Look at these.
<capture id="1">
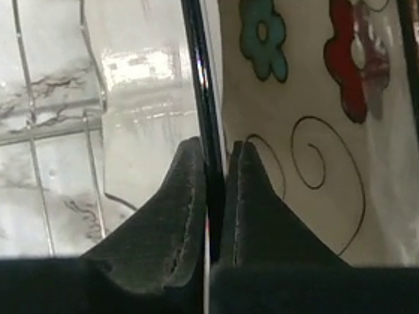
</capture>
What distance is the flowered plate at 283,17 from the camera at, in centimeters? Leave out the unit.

19.3

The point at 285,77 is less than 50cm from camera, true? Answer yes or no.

Yes

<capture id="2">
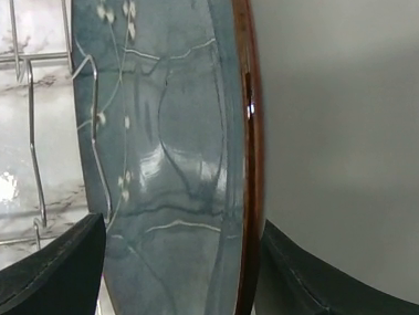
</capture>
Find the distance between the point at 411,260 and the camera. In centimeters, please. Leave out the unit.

12.6

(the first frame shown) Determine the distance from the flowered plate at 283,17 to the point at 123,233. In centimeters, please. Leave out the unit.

12.3

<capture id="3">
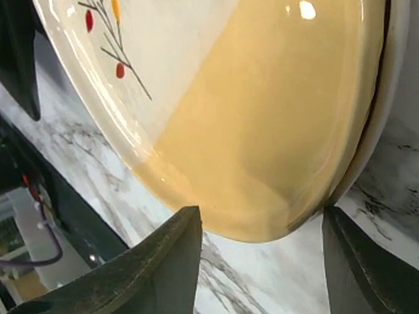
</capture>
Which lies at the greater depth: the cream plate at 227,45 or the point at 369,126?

cream plate at 227,45

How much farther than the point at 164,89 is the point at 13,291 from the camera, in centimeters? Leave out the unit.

257.9

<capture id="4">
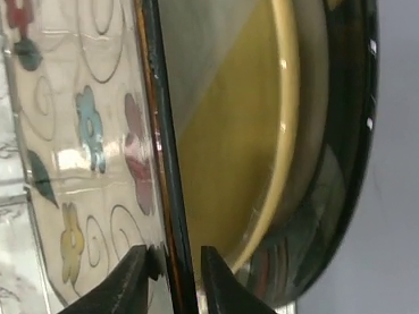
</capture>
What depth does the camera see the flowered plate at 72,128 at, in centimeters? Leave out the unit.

19.9

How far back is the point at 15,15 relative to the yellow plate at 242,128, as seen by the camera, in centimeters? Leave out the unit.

7.5

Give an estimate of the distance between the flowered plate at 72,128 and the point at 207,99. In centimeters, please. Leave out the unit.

7.5

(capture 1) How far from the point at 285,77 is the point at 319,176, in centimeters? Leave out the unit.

3.6

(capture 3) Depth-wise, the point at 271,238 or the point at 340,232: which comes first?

point at 340,232

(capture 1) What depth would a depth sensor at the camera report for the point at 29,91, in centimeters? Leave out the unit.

34.4

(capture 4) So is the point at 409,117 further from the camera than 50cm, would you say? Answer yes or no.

No

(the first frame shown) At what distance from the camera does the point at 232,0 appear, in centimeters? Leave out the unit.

22.4

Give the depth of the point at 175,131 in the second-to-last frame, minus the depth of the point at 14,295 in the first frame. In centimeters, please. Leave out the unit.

17.4

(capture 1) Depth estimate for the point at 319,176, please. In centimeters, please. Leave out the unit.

19.5

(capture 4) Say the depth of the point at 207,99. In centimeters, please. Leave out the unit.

15.6

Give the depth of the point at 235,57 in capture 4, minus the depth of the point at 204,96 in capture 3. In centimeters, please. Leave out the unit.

-2.9

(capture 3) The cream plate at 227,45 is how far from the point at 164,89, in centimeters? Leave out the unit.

5.3

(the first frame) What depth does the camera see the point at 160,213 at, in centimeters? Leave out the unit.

10.0

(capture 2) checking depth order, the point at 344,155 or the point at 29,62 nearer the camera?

point at 344,155

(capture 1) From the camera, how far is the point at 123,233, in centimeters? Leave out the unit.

9.2

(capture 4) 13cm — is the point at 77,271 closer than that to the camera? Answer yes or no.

No

